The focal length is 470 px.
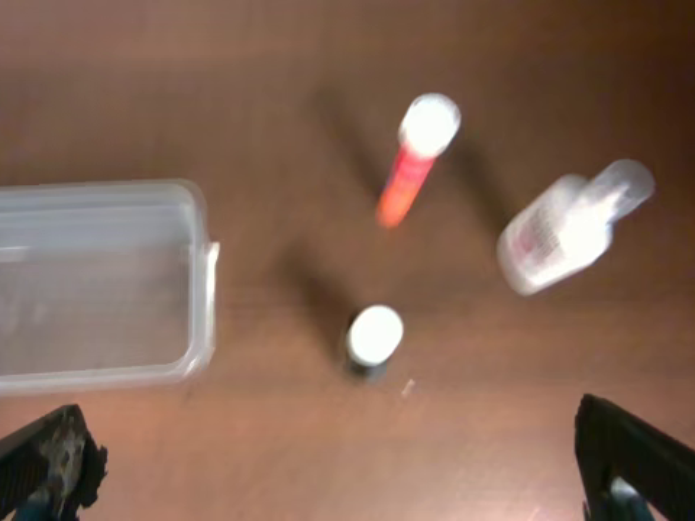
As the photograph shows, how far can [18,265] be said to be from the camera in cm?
39.1

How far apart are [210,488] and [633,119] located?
0.538 m

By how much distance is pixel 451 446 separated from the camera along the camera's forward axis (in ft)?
1.274

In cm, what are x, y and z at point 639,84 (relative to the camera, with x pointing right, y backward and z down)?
(31.1, -52.2, -18.8)

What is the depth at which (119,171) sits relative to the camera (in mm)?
433

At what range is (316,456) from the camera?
375 millimetres

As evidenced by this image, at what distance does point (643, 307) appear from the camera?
44.3 cm

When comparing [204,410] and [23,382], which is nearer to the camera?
[23,382]

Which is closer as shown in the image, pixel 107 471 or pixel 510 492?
pixel 107 471

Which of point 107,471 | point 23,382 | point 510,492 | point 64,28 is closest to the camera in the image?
point 23,382

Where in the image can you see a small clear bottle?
(572,229)

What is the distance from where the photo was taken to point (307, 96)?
0.478m

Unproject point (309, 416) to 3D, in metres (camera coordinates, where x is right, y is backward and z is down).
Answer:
(-0.032, -0.384, 0.128)

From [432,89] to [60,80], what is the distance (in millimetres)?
384

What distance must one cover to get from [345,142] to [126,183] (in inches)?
8.43

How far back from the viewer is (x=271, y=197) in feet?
1.442

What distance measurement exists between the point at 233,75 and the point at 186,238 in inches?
7.34

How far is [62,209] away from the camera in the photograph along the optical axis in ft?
1.068
